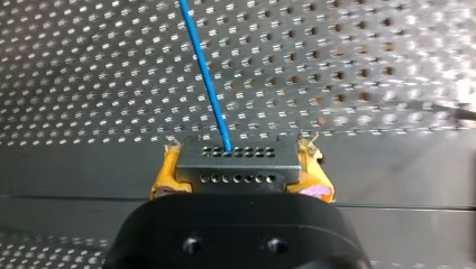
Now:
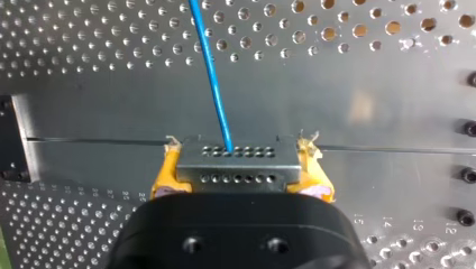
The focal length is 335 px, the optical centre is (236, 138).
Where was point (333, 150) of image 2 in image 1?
hidden
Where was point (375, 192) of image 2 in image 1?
hidden
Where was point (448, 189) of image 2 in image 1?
hidden
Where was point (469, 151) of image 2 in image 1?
hidden
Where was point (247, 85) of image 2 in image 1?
[149, 157]
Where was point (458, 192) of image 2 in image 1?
hidden
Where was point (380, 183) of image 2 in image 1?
hidden
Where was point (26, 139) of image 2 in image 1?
out of view
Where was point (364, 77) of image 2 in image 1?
hidden
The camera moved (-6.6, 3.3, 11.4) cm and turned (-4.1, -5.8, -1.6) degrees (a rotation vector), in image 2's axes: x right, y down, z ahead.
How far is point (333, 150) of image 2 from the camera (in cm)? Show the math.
Match in image 1: hidden, so can't triangulate
Estimated depth ≈ 24.8 cm
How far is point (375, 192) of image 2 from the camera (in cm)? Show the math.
Match in image 1: hidden, so can't triangulate
Estimated depth ≈ 24.4 cm
